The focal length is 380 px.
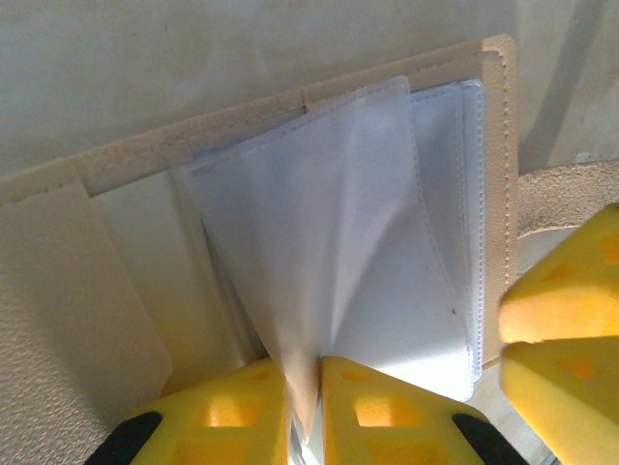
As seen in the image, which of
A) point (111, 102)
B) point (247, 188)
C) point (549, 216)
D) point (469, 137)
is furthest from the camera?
point (549, 216)

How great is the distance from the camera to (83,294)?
0.069m

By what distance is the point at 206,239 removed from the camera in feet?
0.268

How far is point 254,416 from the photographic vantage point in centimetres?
6.9

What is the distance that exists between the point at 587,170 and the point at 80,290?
0.162m

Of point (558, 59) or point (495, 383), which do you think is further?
point (495, 383)

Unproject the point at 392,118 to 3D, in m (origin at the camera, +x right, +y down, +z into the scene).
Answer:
(0.023, -0.030, 0.097)

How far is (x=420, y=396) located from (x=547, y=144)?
0.316ft

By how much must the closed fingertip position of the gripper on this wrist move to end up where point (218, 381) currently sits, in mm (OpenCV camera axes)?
(-18, -5, -17)

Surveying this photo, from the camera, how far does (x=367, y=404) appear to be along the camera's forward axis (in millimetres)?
72

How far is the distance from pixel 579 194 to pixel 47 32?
0.533 ft

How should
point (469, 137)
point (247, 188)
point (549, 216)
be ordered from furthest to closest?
point (549, 216) → point (469, 137) → point (247, 188)

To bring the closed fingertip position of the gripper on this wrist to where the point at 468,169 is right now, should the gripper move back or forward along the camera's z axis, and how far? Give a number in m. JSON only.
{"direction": "forward", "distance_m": 0.020}

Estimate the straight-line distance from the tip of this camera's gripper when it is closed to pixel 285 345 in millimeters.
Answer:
9

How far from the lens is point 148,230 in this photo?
72mm

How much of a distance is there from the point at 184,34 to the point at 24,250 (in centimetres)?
4.5

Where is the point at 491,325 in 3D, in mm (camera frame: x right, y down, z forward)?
(67, 31, 133)

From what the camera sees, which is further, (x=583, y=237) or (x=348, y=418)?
(x=583, y=237)

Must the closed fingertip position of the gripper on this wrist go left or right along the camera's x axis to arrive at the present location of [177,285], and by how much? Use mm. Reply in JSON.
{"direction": "left", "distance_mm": 26}

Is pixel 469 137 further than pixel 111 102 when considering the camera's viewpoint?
Yes

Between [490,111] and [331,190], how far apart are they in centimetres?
5.6

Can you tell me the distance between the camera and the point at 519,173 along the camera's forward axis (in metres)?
0.119

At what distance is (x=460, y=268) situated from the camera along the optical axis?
0.121 meters

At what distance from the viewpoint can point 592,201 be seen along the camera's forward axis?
0.143m

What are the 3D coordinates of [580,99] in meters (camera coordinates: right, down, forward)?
(0.090, -0.044, 0.122)

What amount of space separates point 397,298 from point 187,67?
8.2 cm

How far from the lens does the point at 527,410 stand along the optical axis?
0.252ft
